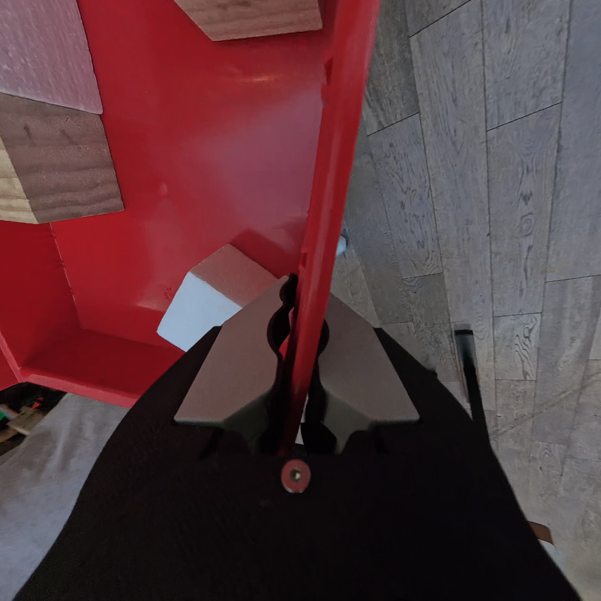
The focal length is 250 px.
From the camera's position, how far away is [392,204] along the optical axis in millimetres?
979

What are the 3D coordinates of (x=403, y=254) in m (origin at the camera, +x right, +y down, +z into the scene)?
(0.444, -0.199, 1.088)

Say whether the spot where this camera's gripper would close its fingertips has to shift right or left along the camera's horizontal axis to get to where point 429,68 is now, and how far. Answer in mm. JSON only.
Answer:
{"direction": "right", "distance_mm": 373}

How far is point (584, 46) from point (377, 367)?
1.071 metres

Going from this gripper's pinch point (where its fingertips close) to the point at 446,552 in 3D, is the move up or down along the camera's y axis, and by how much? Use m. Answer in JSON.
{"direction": "down", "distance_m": 0.054}

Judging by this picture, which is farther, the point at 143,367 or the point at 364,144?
the point at 364,144

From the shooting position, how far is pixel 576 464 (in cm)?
155.4

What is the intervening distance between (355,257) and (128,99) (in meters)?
1.100

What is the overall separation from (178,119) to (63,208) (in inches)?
2.96

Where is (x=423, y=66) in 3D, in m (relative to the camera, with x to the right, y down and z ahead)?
(0.355, -0.673, 0.726)

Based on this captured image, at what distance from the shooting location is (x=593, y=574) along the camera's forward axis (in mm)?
2424

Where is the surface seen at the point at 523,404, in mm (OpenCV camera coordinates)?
(1233, 577, 1394)

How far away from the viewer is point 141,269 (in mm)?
178

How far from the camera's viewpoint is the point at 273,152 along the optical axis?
0.130m

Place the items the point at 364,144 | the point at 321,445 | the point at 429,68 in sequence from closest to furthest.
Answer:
1. the point at 321,445
2. the point at 429,68
3. the point at 364,144

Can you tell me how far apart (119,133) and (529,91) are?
1.030 meters

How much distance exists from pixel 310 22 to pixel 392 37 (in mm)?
910

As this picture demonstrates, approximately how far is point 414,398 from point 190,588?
6.0 cm

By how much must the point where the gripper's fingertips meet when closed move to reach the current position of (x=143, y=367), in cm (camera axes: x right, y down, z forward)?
(-11.9, 6.4, 4.0)

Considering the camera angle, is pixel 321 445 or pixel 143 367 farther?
pixel 143 367

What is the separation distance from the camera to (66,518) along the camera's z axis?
0.811 ft

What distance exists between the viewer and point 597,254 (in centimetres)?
86.3

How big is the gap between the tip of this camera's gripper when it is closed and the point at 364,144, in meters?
0.938

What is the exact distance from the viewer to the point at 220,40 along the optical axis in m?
0.112

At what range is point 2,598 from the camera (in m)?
0.223

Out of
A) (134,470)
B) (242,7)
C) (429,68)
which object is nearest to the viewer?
(134,470)

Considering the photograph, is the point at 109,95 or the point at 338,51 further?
the point at 109,95
